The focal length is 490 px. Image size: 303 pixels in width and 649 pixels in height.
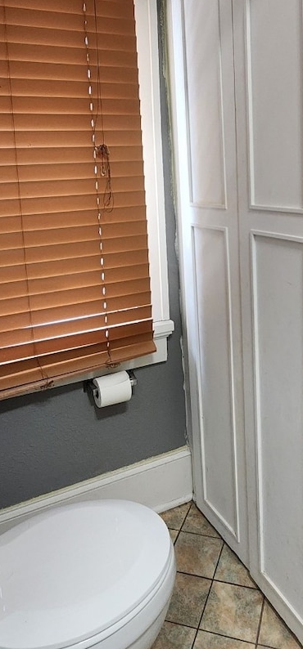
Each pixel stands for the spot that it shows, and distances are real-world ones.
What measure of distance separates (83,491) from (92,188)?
1073 mm

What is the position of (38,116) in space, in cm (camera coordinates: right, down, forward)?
(-35, -65, 145)

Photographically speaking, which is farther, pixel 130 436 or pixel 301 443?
pixel 130 436

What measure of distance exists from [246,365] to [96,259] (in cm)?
62

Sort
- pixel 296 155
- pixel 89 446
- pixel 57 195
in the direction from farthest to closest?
pixel 89 446 → pixel 57 195 → pixel 296 155

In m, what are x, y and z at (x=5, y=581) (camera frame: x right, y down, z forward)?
(-0.31, 0.55, 1.22)

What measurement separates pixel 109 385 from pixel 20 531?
0.52 m

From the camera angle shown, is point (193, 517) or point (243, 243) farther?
point (193, 517)

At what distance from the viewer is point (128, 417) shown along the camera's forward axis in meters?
1.90

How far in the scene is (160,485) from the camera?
79.9 inches

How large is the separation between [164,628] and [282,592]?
1.22ft

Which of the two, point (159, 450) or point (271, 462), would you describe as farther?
point (159, 450)

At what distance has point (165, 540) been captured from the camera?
1.27 meters

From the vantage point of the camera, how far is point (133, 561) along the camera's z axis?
1.22 metres

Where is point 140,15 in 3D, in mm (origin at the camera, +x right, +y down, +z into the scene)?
(-44, -1062, 1517)

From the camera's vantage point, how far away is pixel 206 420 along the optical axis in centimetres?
183

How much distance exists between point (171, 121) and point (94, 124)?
30 centimetres

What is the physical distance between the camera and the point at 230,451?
1691 mm

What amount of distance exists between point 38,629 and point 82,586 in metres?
0.11

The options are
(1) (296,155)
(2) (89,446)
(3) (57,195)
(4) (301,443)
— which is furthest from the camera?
(2) (89,446)

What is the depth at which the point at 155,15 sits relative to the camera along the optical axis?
1.53m

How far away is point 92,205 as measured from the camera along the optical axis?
161cm

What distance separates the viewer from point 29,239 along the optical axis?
1551mm
